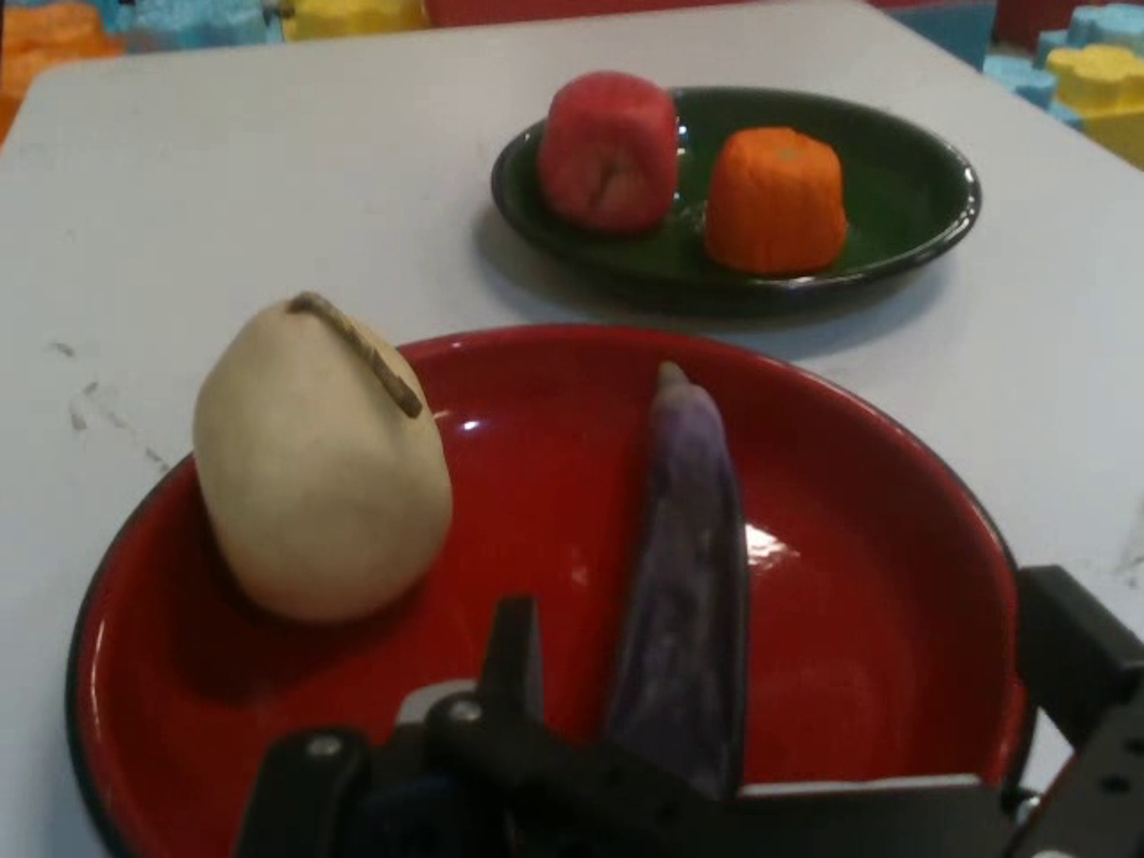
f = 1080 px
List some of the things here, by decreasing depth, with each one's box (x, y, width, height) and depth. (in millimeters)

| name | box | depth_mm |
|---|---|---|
| blue plastic block | [1033, 30, 38, 38] | 1498 |
| blue plastic block | [983, 55, 73, 54] | 1286 |
| yellow plastic block | [1046, 45, 98, 123] | 1276 |
| orange plastic block | [0, 2, 125, 96] | 992 |
| green oval plate | [492, 88, 489, 221] | 512 |
| red apple | [538, 72, 139, 160] | 491 |
| orange pumpkin | [704, 127, 143, 148] | 460 |
| red plate | [68, 327, 958, 531] | 315 |
| beige pear | [193, 293, 259, 329] | 275 |
| purple eggplant | [604, 363, 145, 436] | 244 |

